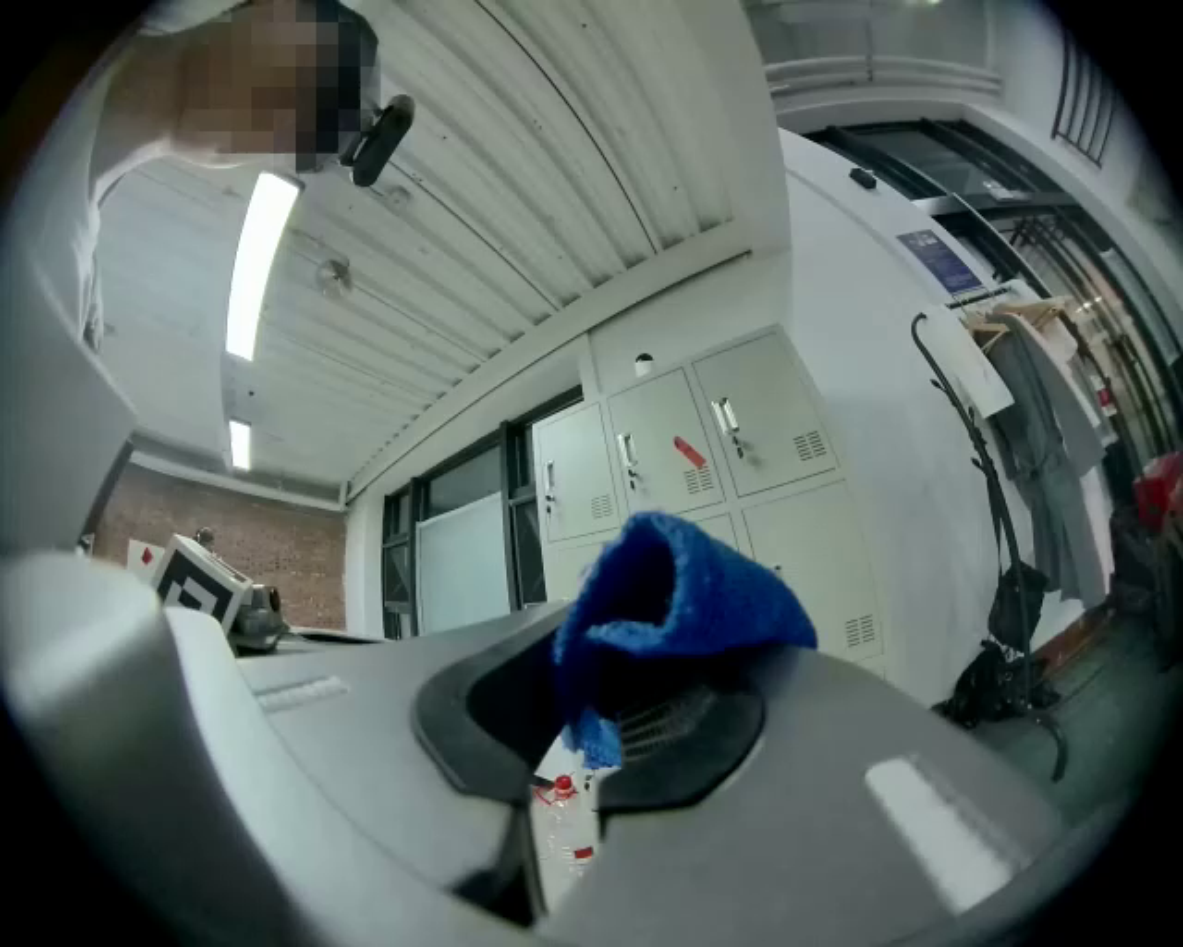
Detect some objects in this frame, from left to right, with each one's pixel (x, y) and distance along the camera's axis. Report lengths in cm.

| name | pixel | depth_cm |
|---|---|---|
| gray metal locker | [577, 494] | 86.3 |
| gray metal locker | [660, 439] | 77.9 |
| gray metal locker | [771, 433] | 63.4 |
| gray metal locker | [812, 539] | 52.9 |

